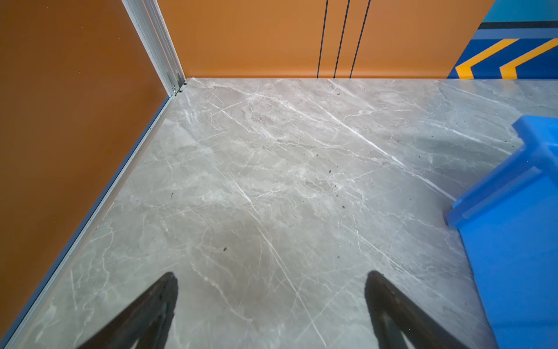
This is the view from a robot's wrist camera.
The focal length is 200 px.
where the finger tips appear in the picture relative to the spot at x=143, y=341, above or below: above
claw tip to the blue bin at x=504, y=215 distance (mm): 205
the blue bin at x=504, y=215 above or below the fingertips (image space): above
